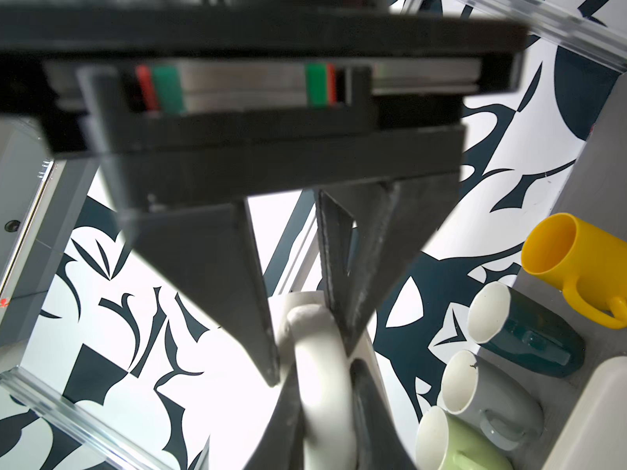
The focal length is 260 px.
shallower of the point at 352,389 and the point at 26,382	point at 352,389
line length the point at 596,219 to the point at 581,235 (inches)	7
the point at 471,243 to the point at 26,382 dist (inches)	44
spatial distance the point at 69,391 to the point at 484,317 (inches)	38
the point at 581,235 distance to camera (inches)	11
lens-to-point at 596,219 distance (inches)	15
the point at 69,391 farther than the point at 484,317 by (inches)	13
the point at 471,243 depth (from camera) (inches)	21
